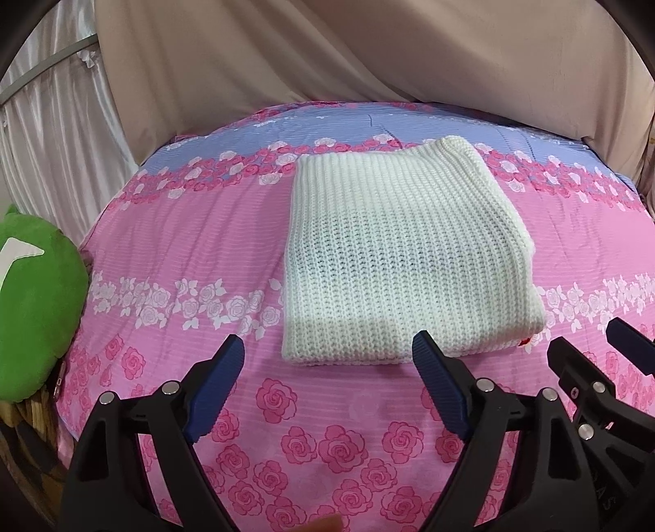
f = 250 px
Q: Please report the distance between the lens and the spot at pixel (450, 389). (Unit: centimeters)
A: Roughly 7.3cm.
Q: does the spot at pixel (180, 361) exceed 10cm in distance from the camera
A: yes
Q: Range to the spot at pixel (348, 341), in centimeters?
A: Maybe 16.9cm.
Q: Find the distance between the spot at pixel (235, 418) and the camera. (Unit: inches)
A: 7.0in.
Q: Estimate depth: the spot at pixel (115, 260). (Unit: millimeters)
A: The depth is 319mm.
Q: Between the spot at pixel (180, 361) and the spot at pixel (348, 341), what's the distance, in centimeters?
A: Straight line: 17.1cm.
